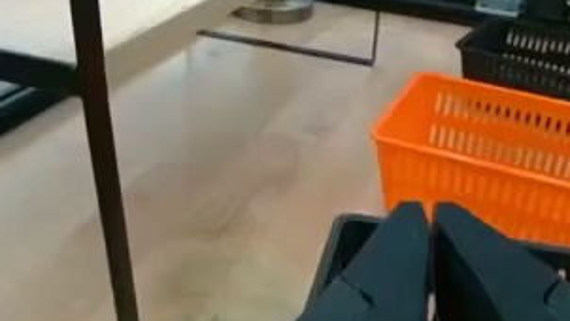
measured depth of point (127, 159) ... 43.3 centimetres
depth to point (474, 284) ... 7.6 centimetres
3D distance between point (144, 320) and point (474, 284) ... 25.8 centimetres
